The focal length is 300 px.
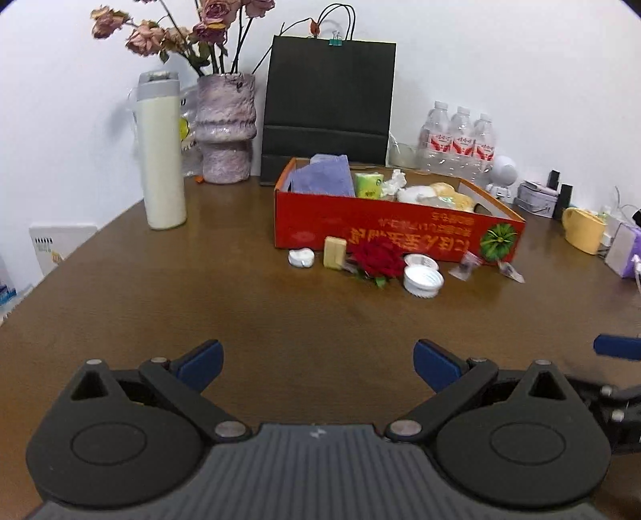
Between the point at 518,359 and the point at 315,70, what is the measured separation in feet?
1.867

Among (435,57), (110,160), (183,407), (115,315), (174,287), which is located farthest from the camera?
(110,160)

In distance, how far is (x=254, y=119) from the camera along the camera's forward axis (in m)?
0.560

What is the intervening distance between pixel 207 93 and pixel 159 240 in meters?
0.331

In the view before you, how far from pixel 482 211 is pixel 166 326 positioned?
0.472 meters

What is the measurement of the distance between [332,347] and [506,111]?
0.757 meters

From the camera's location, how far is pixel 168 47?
0.386 metres

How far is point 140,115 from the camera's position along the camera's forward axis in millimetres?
299

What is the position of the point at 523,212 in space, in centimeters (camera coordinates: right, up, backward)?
(54.6, 15.1, -65.3)

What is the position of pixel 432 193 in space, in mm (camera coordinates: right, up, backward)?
(189, 126, -464)

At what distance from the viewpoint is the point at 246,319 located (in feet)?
0.798

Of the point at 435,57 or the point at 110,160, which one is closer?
the point at 435,57

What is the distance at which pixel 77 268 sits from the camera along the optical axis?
0.282 meters

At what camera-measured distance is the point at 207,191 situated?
542 millimetres

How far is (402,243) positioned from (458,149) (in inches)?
16.68

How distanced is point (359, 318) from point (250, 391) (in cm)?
11.5

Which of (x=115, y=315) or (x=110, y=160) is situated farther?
(x=110, y=160)

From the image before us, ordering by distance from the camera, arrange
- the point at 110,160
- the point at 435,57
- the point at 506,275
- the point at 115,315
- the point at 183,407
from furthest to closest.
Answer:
the point at 110,160, the point at 435,57, the point at 506,275, the point at 115,315, the point at 183,407

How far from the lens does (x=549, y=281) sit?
0.336m

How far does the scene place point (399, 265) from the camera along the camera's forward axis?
0.299 meters

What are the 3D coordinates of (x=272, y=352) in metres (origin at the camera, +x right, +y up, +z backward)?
(-0.034, -0.062, -0.214)

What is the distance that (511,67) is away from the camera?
0.517 m

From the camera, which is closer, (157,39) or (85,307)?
(85,307)
